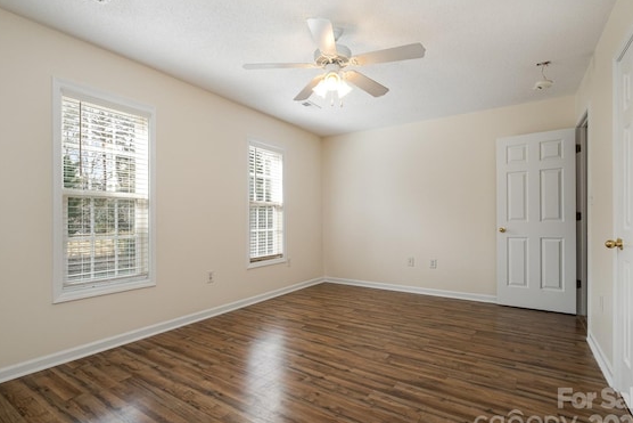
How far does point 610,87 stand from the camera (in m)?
2.39

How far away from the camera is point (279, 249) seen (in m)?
5.07

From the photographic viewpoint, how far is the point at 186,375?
2.40 meters

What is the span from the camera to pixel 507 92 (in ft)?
13.0

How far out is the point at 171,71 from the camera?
131 inches

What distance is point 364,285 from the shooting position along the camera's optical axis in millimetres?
5570

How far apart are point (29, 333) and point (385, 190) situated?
15.1 ft

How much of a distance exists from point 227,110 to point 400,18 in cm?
245

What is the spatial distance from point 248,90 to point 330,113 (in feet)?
4.27

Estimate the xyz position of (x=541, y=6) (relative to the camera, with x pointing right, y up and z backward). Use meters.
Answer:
(1.57, 1.43, -2.32)

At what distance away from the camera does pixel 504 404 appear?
2033 millimetres

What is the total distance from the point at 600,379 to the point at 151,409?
3031 mm

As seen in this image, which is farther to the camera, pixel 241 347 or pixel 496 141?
pixel 496 141

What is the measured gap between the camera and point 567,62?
3176mm

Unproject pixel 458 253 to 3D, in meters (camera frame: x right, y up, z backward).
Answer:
(2.05, -0.61, -4.78)

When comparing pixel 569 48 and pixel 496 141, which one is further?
pixel 496 141

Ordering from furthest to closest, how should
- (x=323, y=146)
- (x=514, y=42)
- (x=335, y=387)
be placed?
(x=323, y=146) → (x=514, y=42) → (x=335, y=387)

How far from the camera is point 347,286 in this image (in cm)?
556

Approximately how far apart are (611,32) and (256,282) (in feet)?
14.1

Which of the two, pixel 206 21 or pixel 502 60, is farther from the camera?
pixel 502 60

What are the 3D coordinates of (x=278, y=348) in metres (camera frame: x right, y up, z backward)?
(-0.34, -1.22, -2.91)

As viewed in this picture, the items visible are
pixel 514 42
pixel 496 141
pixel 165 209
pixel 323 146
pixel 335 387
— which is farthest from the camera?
pixel 323 146

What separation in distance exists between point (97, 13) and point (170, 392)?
8.98 feet
